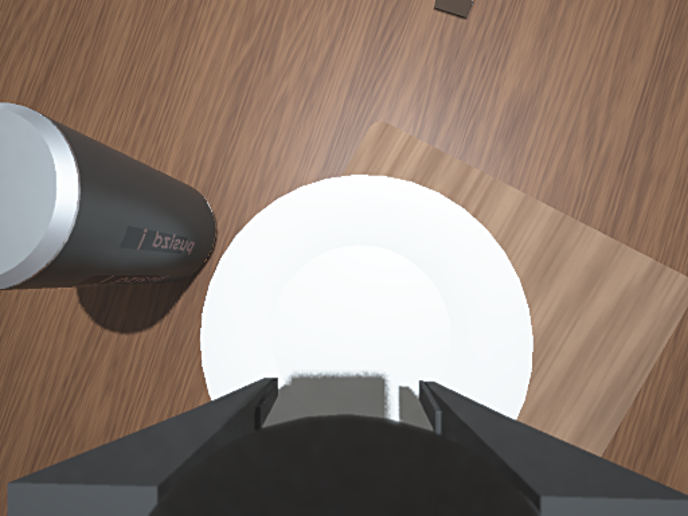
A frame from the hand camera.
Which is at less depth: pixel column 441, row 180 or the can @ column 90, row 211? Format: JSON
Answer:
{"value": "can @ column 90, row 211"}
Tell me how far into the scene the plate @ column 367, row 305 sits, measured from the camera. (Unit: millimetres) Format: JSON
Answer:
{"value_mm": 204}
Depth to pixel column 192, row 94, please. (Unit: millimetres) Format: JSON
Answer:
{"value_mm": 228}
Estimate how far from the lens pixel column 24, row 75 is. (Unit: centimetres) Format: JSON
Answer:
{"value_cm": 24.2}
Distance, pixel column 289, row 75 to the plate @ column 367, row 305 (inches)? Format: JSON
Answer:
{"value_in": 6.9}
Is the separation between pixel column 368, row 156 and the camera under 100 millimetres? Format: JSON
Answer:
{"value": false}
